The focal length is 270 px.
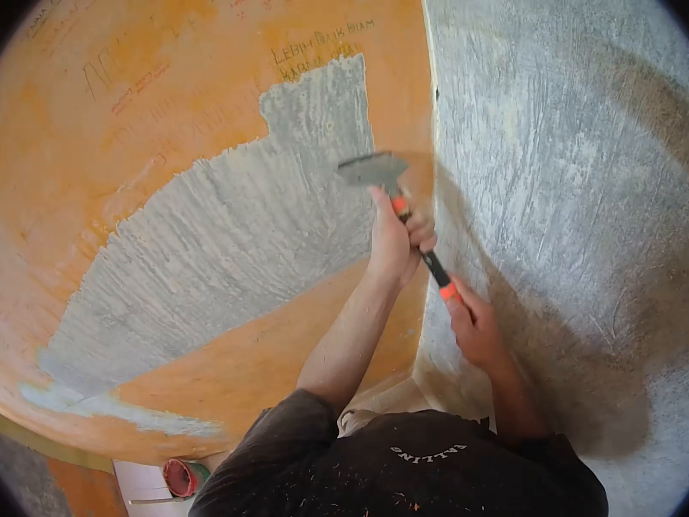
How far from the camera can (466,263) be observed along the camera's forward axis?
0.45m

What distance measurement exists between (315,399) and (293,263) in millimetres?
214

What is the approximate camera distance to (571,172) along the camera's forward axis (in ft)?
0.56

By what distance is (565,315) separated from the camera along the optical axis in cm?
24.2

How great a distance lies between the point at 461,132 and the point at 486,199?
0.320 ft

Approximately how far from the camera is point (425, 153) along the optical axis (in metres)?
0.36

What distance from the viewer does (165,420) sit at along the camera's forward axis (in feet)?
2.06

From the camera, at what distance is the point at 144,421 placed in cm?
56.8

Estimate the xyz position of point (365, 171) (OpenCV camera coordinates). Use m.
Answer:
(0.027, -0.113, 0.330)

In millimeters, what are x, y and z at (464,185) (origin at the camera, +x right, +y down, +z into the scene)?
(177, -109, 353)

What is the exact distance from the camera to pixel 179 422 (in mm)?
676

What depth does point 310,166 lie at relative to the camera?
1.045ft

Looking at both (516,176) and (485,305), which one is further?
(485,305)

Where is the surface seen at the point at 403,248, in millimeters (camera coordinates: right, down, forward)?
(71, -12, 319)

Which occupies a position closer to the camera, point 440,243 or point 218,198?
point 218,198

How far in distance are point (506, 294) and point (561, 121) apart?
284 mm

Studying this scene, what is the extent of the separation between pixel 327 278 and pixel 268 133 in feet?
0.95

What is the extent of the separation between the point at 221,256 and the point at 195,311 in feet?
0.42

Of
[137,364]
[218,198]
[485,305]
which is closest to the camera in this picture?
[218,198]

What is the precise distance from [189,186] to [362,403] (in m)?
1.47

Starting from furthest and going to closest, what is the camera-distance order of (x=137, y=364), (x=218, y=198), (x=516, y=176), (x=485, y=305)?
(x=137, y=364)
(x=485, y=305)
(x=218, y=198)
(x=516, y=176)

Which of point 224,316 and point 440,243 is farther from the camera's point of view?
point 440,243

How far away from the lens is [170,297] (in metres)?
0.35
